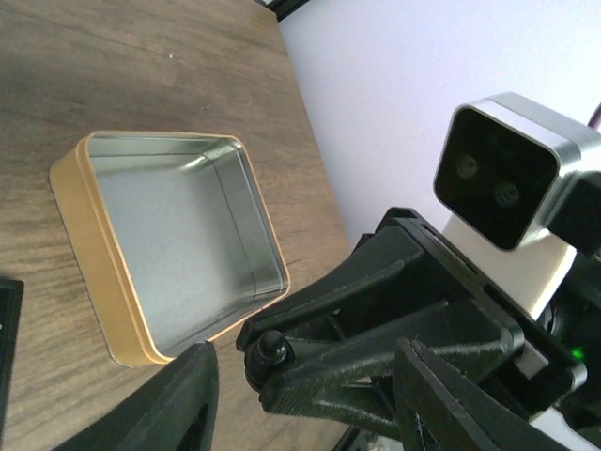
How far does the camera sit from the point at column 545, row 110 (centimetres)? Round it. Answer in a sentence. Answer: The distance from the camera to the point at column 545, row 110 is 12 cm.
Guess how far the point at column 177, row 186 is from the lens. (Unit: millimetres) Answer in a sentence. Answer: Seen from the camera, the point at column 177, row 186 lies at a depth of 387 mm.
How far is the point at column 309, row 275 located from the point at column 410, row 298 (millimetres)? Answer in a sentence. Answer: The straight-line distance between the point at column 309, row 275 and the point at column 410, row 298 is 398 mm.
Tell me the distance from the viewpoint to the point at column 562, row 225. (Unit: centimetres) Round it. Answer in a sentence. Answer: Looking through the camera, the point at column 562, row 225 is about 12 cm away.
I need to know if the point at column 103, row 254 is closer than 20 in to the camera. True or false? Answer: true
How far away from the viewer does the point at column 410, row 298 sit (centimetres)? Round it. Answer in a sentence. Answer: The range from the camera to the point at column 410, row 298 is 15 cm.
